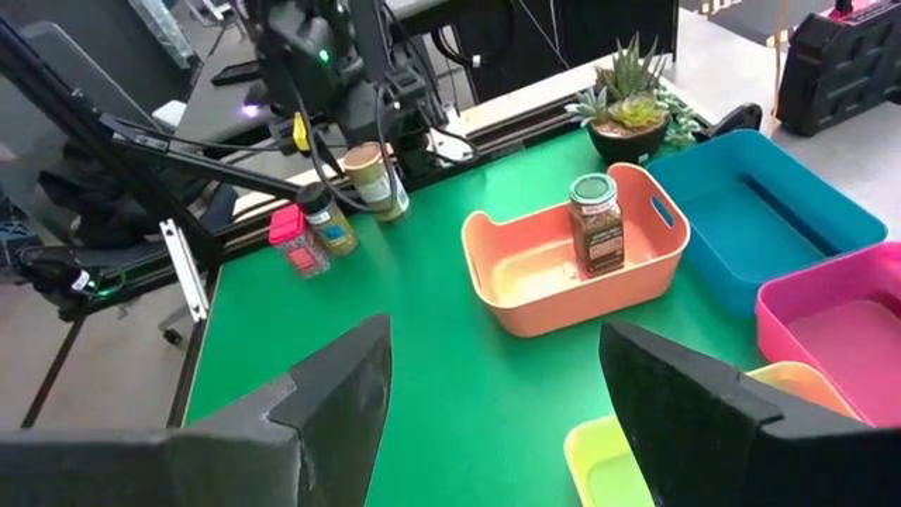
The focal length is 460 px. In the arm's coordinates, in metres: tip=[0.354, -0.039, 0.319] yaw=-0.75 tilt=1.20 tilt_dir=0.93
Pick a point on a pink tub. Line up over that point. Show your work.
Pink tub: pixel (827, 307)
Where the gripper would land: below the picture
Error right in the picture ~ 0.245 m
Error up in the picture ~ 0.198 m
Picture right, in the arm's axes = (cos(yaw), sin(yaw)) = (cos(-0.75), sin(-0.75)) = (0.732, -0.682)
Picture up, in the arm's axes = (-sin(yaw), cos(yaw)) = (0.682, 0.732)
Move = error right * picture right + error up * picture up = 0.245 * (0.732, -0.682) + 0.198 * (0.682, 0.732) = (0.314, -0.022) m
New position = tip + move = (0.354, -0.039) + (0.314, -0.022) = (0.668, -0.061) m
Distance to move = sqrt(0.314**2 + (-0.022)**2) = 0.315 m
Already lined up (within 0.02 m)? 0.315 >= 0.02, so no
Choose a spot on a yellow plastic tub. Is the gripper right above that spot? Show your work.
Yellow plastic tub: pixel (601, 464)
Where the gripper would land: below the picture
Error right in the picture ~ 0.022 m
Error up in the picture ~ 0.090 m
Picture right, in the arm's axes = (cos(yaw), sin(yaw)) = (cos(-0.75), sin(-0.75)) = (0.732, -0.682)
Picture up, in the arm's axes = (-sin(yaw), cos(yaw)) = (0.682, 0.732)
Move = error right * picture right + error up * picture up = 0.022 * (0.732, -0.682) + 0.090 * (0.682, 0.732) = (0.077, 0.051) m
New position = tip + move = (0.354, -0.039) + (0.077, 0.051) = (0.431, 0.012) m
Distance to move = sqrt(0.077**2 + 0.051**2) = 0.092 m
Lined up (within 0.02 m)? 0.092 >= 0.02, so no
